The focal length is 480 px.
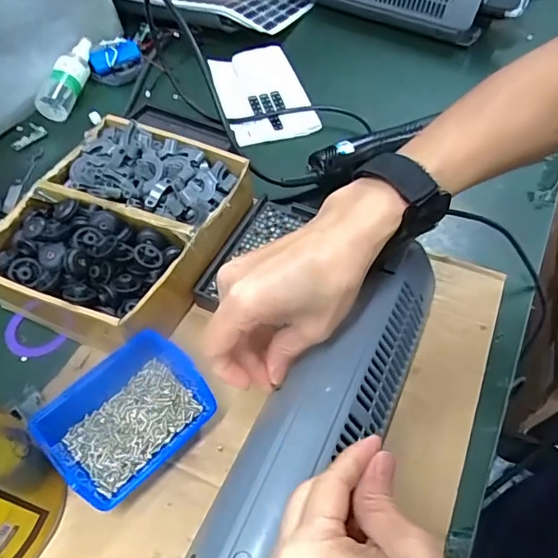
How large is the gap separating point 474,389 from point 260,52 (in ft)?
1.755

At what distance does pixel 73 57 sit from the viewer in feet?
2.078

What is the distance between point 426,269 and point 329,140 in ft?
0.887

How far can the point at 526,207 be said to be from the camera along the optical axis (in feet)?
1.672

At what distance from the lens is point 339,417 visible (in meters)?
0.293

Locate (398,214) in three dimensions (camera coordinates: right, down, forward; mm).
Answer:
(71, -37, 284)

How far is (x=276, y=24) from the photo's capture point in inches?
27.82

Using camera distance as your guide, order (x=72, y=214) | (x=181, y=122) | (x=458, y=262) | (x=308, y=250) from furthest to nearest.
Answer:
(x=181, y=122) > (x=458, y=262) > (x=72, y=214) > (x=308, y=250)

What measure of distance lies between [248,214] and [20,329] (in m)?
0.237

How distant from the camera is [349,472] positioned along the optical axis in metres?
0.226

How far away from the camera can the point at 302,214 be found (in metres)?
0.481

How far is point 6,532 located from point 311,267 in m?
0.245

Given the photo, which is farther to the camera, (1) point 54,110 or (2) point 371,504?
(1) point 54,110

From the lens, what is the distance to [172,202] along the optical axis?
1.384ft

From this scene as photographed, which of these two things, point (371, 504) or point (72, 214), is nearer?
point (371, 504)

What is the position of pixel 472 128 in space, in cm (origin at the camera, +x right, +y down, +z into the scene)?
(11.4, -8.8, 28.6)

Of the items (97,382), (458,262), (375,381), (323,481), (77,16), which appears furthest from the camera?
(77,16)

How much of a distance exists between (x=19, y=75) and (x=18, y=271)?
360 mm

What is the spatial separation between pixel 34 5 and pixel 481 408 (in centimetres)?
67.5

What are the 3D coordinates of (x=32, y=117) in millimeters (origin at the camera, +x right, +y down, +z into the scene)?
(-311, -202, 619)

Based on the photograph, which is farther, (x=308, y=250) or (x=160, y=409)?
(x=160, y=409)

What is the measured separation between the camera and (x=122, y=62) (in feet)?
2.186

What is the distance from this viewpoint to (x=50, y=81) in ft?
1.998
